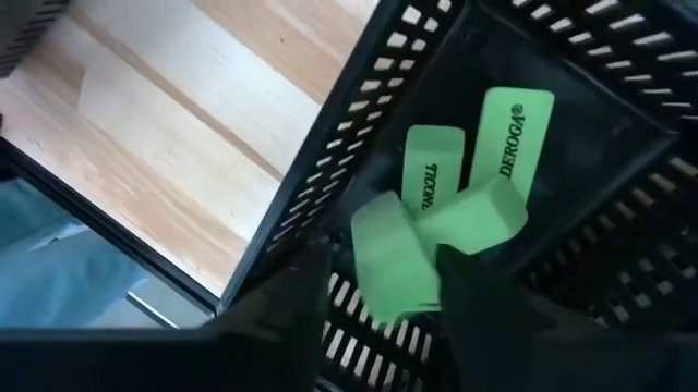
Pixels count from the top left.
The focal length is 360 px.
Looking down the gripper's axis, the fingertips are behind the bright green block at column 392, row 256 by 1 centimeter.
